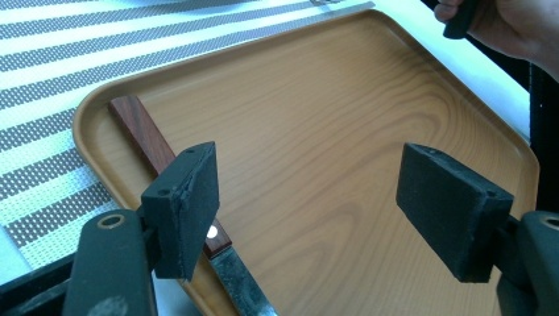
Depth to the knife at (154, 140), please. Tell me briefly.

Depth: 147 millimetres.

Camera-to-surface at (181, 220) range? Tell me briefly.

It's about 69 millimetres away.

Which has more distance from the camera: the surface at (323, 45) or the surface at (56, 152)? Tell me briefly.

I think the surface at (323, 45).

